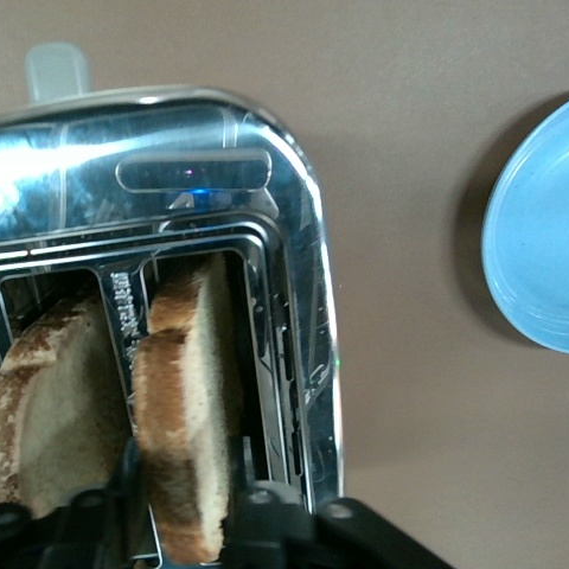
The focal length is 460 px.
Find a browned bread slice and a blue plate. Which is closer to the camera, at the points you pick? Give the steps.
Browned bread slice: at (43, 435), depth ≈ 15.0 cm
Blue plate: at (538, 222), depth ≈ 33.2 cm
Comparison: 15.0 < 33.2
Answer: browned bread slice
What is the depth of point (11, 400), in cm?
14.3
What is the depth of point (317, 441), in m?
0.183
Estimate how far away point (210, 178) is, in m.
0.151
